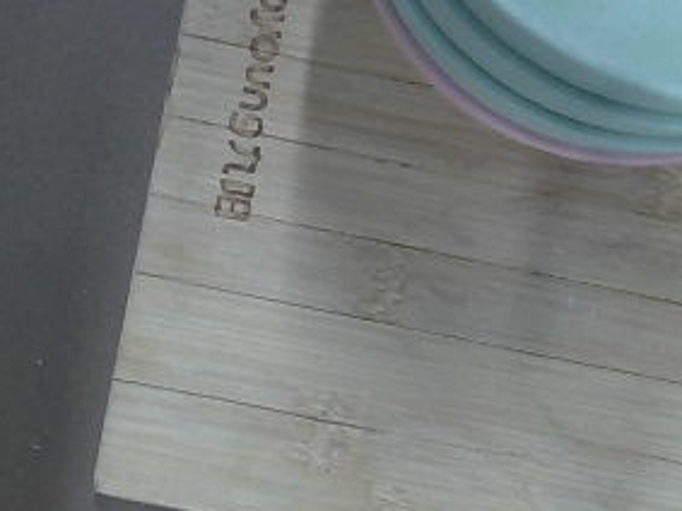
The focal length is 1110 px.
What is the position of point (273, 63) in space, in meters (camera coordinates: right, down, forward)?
(-0.019, -0.053, 0.315)

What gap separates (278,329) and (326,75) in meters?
0.072

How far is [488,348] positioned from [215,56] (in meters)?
0.112

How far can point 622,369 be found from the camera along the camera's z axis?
32.2 cm

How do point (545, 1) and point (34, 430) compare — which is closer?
point (545, 1)

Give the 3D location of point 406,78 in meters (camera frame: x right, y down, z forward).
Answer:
(0.018, -0.049, 0.318)

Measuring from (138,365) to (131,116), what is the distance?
0.073m

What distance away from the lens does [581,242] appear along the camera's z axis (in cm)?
32.2

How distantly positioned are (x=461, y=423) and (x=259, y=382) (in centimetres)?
5.9

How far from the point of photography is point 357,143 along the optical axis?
316 millimetres

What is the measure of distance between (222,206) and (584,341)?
4.30 inches

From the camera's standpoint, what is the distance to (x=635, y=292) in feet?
1.059

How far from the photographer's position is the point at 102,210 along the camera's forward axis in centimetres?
32.4

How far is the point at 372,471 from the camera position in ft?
1.034

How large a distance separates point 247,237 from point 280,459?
6.4 cm

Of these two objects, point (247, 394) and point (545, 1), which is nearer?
point (545, 1)

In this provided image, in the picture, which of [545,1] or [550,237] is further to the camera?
[550,237]

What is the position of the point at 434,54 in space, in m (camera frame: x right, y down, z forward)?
(0.020, -0.043, 0.247)

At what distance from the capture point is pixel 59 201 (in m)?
0.323

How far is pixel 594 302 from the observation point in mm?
322

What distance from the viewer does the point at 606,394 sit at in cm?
32.2
